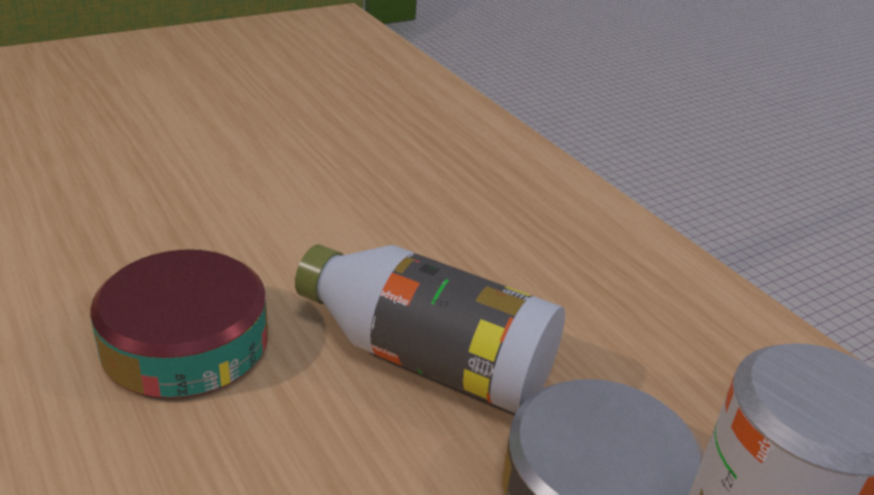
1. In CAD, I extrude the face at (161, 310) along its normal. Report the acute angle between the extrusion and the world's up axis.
0 deg
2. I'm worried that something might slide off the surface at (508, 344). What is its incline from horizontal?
45 deg
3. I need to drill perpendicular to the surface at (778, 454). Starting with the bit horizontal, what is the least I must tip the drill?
1 deg
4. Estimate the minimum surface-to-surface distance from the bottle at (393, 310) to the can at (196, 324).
0.6 inches
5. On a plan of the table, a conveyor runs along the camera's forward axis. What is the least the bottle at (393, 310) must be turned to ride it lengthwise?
65 deg
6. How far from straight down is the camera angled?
55 deg
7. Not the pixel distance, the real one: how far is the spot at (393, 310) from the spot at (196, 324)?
3.7 inches
